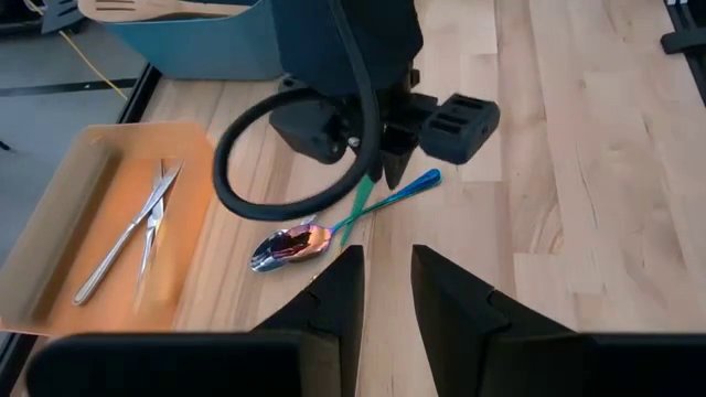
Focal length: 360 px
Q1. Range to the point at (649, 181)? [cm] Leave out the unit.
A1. 34.7

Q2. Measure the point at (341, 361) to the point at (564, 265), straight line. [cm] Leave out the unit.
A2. 33.3

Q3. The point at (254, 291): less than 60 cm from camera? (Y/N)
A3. Y

